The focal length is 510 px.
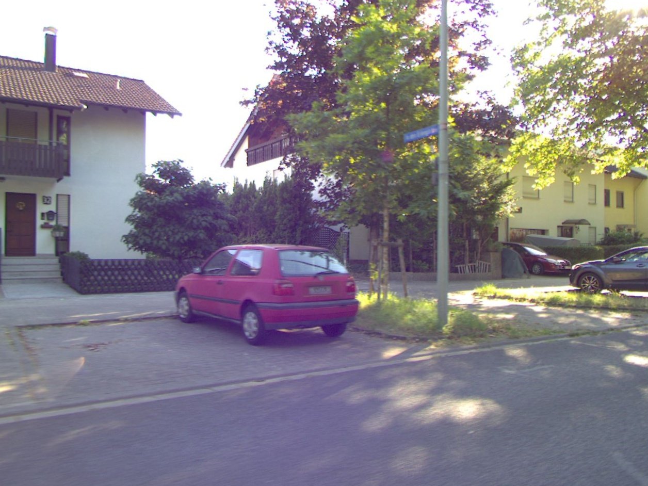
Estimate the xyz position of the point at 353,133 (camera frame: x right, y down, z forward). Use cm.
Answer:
(49, -184, 900)

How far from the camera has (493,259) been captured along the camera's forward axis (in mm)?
23190

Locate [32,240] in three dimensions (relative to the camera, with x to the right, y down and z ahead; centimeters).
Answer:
(-995, -7, 1629)

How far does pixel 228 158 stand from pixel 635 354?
29.6 meters

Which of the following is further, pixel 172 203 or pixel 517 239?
pixel 517 239

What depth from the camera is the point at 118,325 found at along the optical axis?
8.42 meters

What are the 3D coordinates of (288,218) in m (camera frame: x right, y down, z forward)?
(-1.65, -1.06, 22.86)

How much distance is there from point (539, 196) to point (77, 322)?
3114 cm

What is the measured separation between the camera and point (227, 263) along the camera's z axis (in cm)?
802

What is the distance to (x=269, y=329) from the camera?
8210 mm

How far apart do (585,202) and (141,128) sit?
30.8 metres

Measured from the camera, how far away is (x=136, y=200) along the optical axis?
14.9 meters

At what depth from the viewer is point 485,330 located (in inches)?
340

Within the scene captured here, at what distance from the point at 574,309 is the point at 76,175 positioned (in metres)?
15.6

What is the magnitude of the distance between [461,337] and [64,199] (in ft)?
47.7

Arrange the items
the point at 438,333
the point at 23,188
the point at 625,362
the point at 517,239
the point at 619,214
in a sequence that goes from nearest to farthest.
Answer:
the point at 625,362
the point at 438,333
the point at 23,188
the point at 517,239
the point at 619,214

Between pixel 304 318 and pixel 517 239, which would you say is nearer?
pixel 304 318

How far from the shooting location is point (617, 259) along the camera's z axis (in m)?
17.0

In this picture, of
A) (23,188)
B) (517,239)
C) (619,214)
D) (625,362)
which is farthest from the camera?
(619,214)

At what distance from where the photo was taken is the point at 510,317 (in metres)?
10.5

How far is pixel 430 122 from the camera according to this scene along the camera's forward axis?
8703mm

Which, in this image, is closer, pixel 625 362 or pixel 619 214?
pixel 625 362

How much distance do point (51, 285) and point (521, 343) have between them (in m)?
11.8
